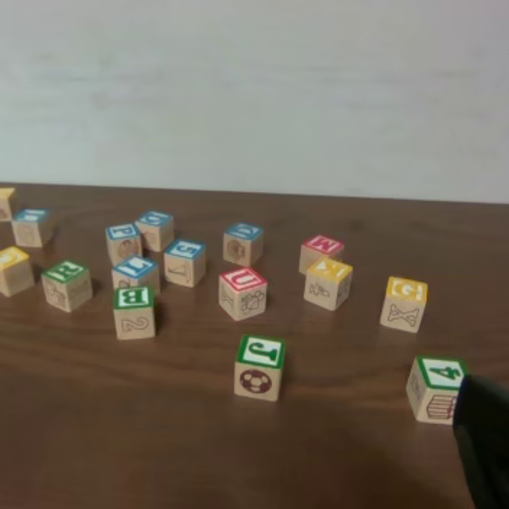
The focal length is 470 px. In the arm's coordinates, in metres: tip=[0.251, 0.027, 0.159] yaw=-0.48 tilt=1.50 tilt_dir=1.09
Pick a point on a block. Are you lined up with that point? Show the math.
Block: pixel (261, 354)
Going straight down, the gripper lands: below the image
Error right in the image ≈ 0.037 m
Error up in the image ≈ 0.177 m
Image right, in the arm's axes = (cos(yaw), sin(yaw)) = (cos(-0.48), sin(-0.48)) = (0.887, -0.462)
Image up, in the arm's axes = (-sin(yaw), cos(yaw)) = (0.462, 0.887)
Move = error right × image right + error up × image up = 0.037 × (0.887, -0.462) + 0.177 × (0.462, 0.887) = (0.115, 0.140) m
Goal = tip + move = (0.251, 0.027) + (0.115, 0.140) = (0.366, 0.167) m
Distance to move = √(0.115² + 0.140²) = 0.181 m
Lined up (within 0.02 m)? 0.181 ≥ 0.02, so no
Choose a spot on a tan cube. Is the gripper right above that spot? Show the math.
Tan cube: pixel (7, 262)
Going straight down, the gripper lands: below the image
Error right in the image ≈ -0.175 m
Error up in the image ≈ 0.295 m
Image right, in the arm's axes = (cos(yaw), sin(yaw)) = (cos(-0.48), sin(-0.48)) = (0.887, -0.462)
Image up, in the arm's axes = (-sin(yaw), cos(yaw)) = (0.462, 0.887)
Move = error right × image right + error up × image up = -0.175 × (0.887, -0.462) + 0.295 × (0.462, 0.887) = (-0.019, 0.343) m
Goal = tip + move = (0.251, 0.027) + (-0.019, 0.343) = (0.232, 0.370) m
Distance to move = √((-0.019)² + 0.343²) = 0.344 m
Lined up (within 0.02 m)? 0.344 ≥ 0.02, so no
